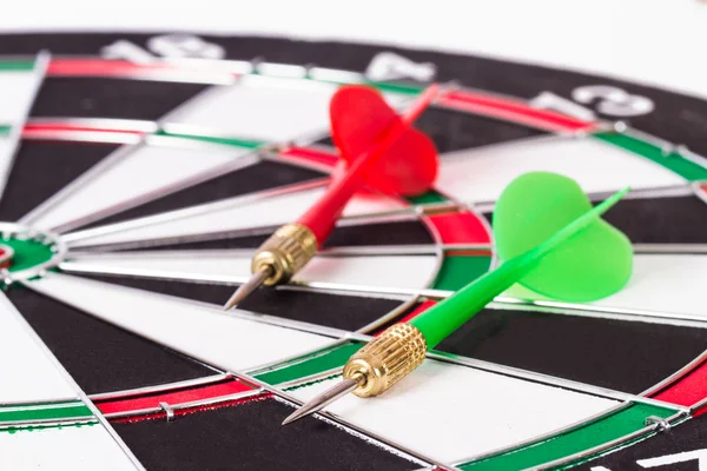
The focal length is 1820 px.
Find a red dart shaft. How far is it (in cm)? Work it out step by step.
Location: (356, 174)
Endpoints: (310, 230), (436, 85)
Size in the image = √((436 − 310)² + (230 − 85)²) = 192 px
Physical size ≈ 4.4 cm
Distance = focal length × physical size / size in the image = 1820 × 4.4 / 192 = 41.7 cm
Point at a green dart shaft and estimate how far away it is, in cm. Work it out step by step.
Location: (497, 280)
Endpoints: (422, 332), (629, 188)
Size in the image = √((629 − 422)² + (332 − 188)²) = 252 px
Physical size ≈ 5.1 cm
Distance = focal length × physical size / size in the image = 1820 × 5.1 / 252 = 36.8 cm
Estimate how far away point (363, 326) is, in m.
0.38
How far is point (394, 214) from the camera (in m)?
0.44
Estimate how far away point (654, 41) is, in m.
0.59
